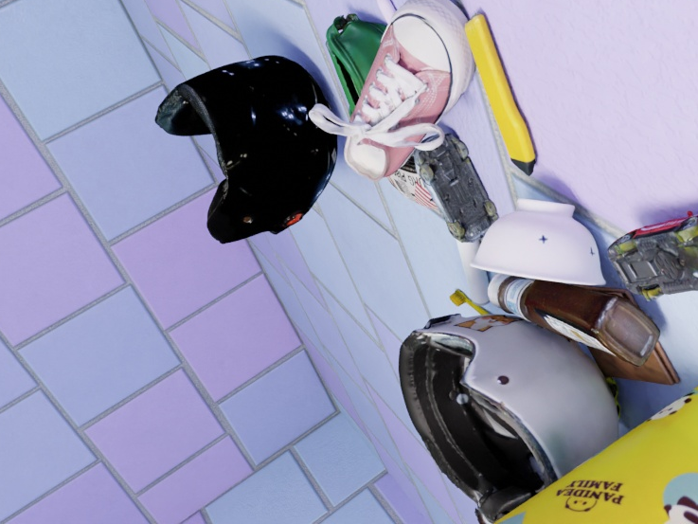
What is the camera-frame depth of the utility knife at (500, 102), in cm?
74.3
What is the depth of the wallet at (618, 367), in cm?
80.9
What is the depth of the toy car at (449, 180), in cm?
90.9
